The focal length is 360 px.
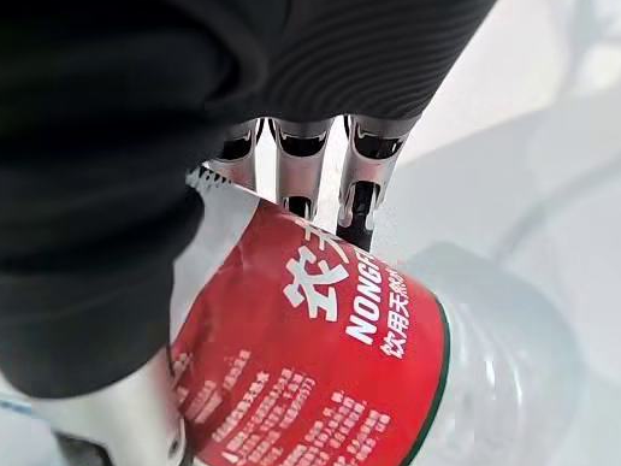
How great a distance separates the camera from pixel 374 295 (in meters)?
0.09

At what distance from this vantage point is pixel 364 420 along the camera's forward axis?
0.09 m

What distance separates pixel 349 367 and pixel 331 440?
0.02m

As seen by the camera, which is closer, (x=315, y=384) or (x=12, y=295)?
(x=12, y=295)

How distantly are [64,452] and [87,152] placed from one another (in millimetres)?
63

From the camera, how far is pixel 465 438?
101 mm

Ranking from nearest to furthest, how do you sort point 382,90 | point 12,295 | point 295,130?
point 12,295 < point 382,90 < point 295,130

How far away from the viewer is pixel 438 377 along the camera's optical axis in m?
0.10

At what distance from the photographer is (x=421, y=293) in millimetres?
100

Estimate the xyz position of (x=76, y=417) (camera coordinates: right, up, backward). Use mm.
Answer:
(-41, -33, -59)

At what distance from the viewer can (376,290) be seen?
0.09 metres

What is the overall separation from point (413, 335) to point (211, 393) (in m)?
0.05

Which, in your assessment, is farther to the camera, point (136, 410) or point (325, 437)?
point (325, 437)

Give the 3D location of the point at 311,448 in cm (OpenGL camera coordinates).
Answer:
(0.0, -5.1, -8.5)

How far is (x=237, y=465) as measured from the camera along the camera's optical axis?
83mm

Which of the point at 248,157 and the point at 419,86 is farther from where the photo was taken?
the point at 248,157

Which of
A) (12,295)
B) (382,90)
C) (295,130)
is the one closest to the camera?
(12,295)

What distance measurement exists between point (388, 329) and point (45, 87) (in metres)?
0.08

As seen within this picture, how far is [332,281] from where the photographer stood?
0.279ft

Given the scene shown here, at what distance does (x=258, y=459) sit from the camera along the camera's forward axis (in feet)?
0.27

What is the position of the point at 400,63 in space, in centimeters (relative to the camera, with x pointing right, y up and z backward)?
(1.5, 2.9, -6.5)

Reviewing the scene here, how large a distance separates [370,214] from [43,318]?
10.6 centimetres

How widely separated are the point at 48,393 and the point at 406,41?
0.266ft
